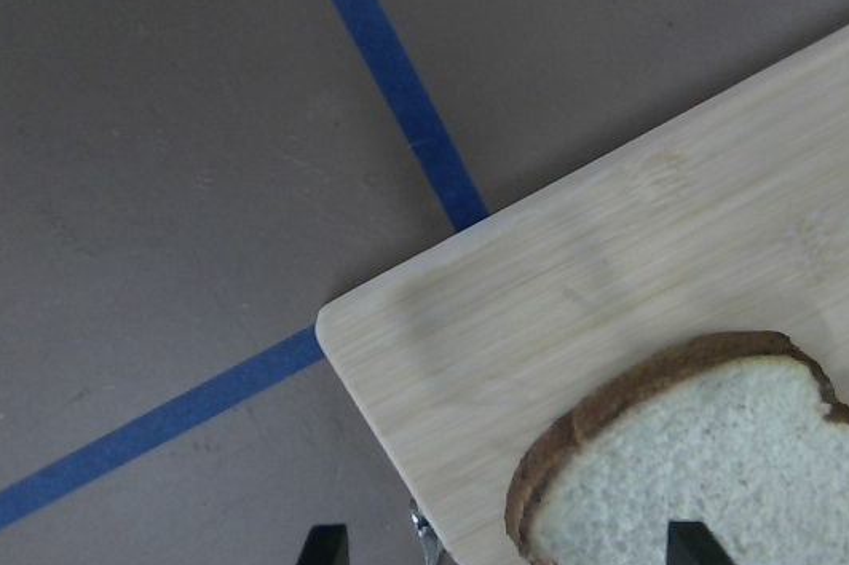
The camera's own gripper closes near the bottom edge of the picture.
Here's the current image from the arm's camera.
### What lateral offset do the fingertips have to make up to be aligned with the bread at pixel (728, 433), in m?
0.058 meters right

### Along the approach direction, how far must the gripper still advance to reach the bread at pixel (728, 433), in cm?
3.0 centimeters

